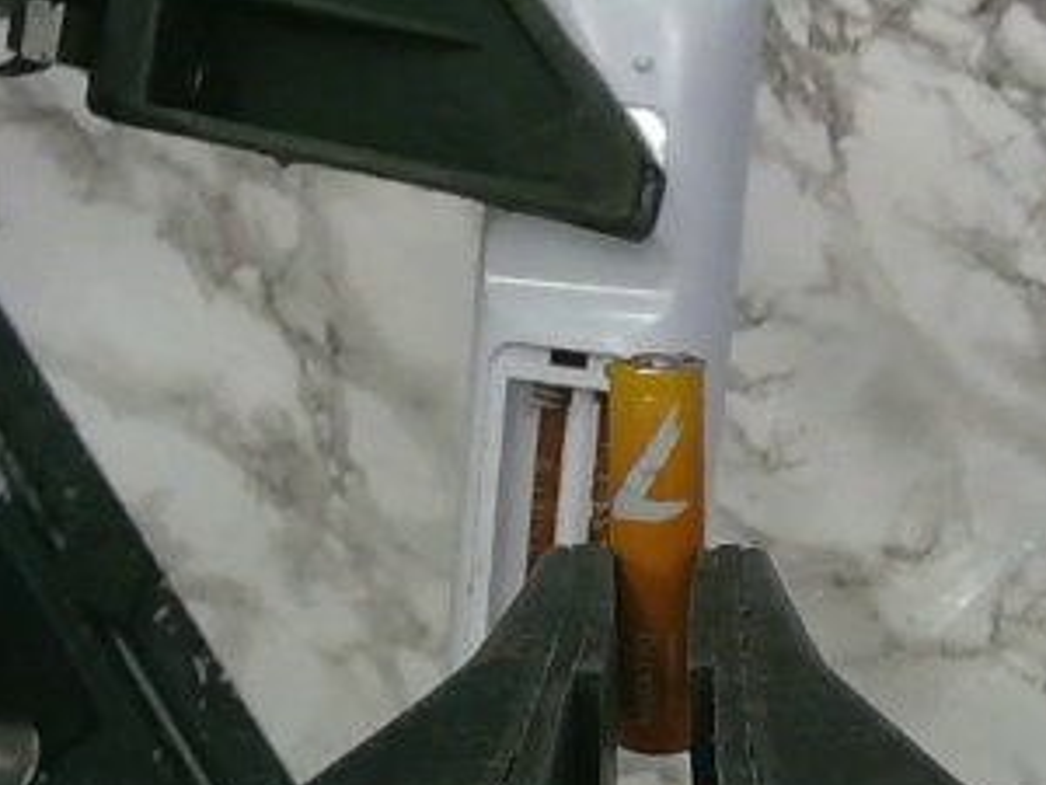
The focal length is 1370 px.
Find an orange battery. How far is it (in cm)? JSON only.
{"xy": [657, 546], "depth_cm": 14.3}
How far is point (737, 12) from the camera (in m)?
0.219
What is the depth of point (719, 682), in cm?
10.0
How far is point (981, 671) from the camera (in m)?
0.420
